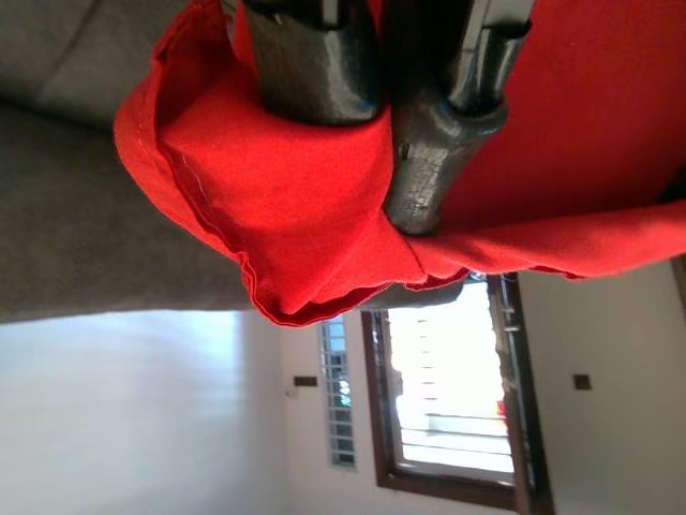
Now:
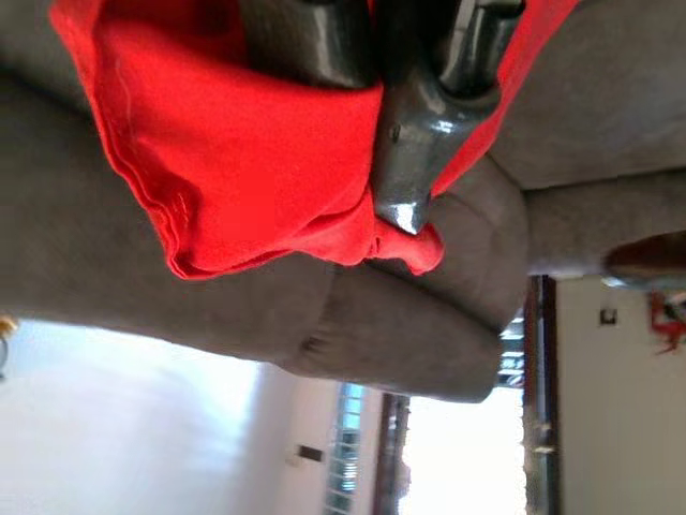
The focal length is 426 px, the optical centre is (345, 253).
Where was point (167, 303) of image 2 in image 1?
[171, 276]
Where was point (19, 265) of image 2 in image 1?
[34, 272]
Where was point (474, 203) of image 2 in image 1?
hidden
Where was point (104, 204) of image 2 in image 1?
[93, 199]
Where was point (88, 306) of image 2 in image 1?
[102, 294]
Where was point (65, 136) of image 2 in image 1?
[38, 142]
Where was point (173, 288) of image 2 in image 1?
[173, 262]
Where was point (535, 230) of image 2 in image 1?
hidden
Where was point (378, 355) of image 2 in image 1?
hidden
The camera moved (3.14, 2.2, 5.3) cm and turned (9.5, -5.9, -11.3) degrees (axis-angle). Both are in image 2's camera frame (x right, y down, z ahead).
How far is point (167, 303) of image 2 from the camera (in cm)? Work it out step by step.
Match in image 1: (171, 276)
Lens distortion: small
Without the rotation = (171, 276) rotated by (-9.5, 5.9, 11.3) degrees = (210, 316)
Parallax in x = 210 - 167 = 43 px
Pixels from centre = 210 - 345 = -135 px
Depth = (focal length * move right - pixels from centre * move ahead) / parallax = (426 * 3.14 - (-135) * 5.3) / 43 = (1337.64 - (-715.5)) / 43 = 2053.14 / 43 = 47.7 cm
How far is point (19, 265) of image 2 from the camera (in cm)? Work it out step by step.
Match in image 1: (34, 272)
Lens distortion: small
Without the rotation = (34, 272) rotated by (-9.5, 5.9, 11.3) degrees = (90, 286)
Parallax in x = 90 - 19 = 71 px
Pixels from centre = 90 - 345 = -255 px
Depth = (focal length * move right - pixels from centre * move ahead) / parallax = (426 * 3.14 - (-255) * 5.3) / 71 = (1337.64 - (-1351.5)) / 71 = 2689.14 / 71 = 37.9 cm
